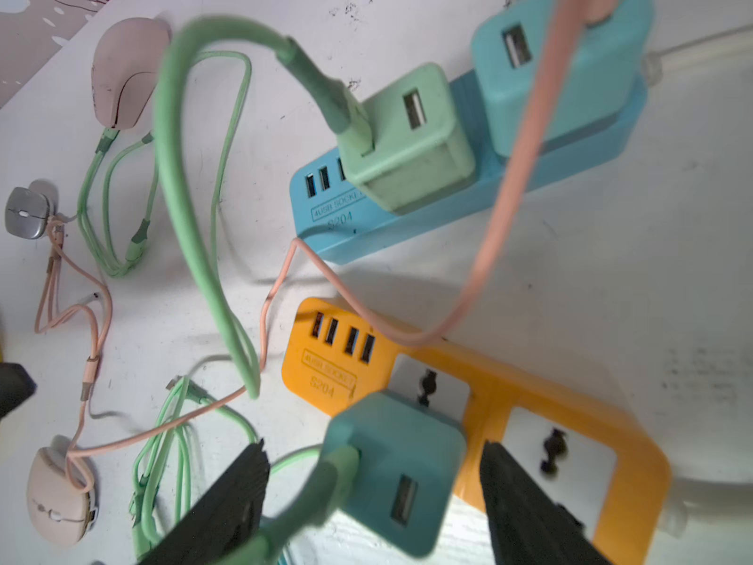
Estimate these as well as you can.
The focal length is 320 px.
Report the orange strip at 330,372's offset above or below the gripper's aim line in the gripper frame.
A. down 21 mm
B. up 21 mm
A

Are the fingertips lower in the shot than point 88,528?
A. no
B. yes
A

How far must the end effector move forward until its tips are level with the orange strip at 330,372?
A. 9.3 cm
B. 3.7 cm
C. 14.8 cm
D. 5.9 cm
D

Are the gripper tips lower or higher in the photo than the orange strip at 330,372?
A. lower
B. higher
A

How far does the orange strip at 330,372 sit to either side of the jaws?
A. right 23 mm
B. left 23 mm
B

